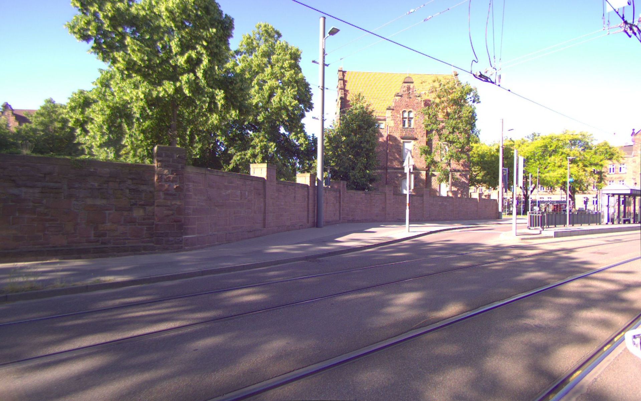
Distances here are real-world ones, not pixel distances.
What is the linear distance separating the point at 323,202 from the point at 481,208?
908 inches

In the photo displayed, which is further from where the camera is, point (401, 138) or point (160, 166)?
point (401, 138)

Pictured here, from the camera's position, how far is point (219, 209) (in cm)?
1049

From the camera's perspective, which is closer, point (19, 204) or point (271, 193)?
point (19, 204)

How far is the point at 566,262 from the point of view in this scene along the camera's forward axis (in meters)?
8.81

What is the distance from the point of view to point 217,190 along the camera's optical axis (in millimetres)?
10470

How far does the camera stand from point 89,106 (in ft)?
51.6

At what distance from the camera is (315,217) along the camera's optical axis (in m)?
17.0

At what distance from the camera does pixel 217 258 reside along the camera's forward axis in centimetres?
797

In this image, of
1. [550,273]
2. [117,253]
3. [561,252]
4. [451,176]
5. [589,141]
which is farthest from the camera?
[589,141]

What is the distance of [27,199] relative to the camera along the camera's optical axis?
24.2ft

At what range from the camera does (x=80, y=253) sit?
7856 millimetres

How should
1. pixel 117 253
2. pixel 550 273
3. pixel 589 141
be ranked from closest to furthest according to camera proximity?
pixel 550 273
pixel 117 253
pixel 589 141

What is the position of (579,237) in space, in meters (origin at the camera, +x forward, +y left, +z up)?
(15.89, -12.40, -1.59)

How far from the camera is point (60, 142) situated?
6087 cm

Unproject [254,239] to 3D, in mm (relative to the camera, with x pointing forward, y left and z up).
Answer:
(11259, 2327, -1190)

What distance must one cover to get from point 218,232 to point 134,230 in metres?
2.47

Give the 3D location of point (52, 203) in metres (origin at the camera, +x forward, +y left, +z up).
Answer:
(7.63, 6.27, -0.01)

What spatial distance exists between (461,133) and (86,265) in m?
36.9

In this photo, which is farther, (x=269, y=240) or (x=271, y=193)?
(x=271, y=193)

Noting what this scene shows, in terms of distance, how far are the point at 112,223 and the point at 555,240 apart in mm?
16412

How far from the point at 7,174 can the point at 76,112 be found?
10.3m

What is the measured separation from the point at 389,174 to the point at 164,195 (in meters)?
37.2
